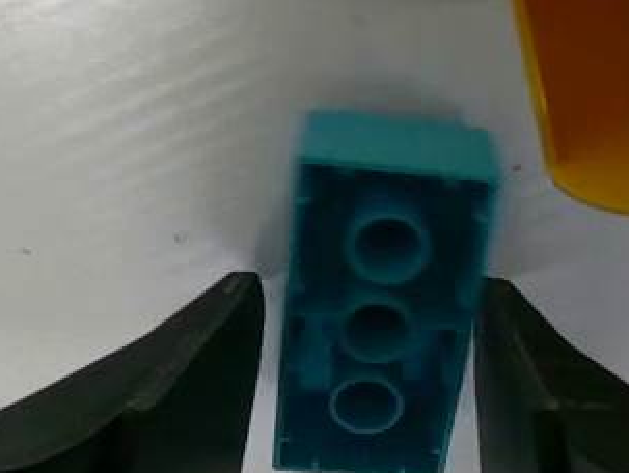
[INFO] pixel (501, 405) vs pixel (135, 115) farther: pixel (135, 115)
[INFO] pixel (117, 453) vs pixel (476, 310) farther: pixel (476, 310)
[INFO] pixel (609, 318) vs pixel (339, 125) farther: pixel (609, 318)
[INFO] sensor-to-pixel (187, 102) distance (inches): 5.5
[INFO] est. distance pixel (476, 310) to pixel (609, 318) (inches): 1.5
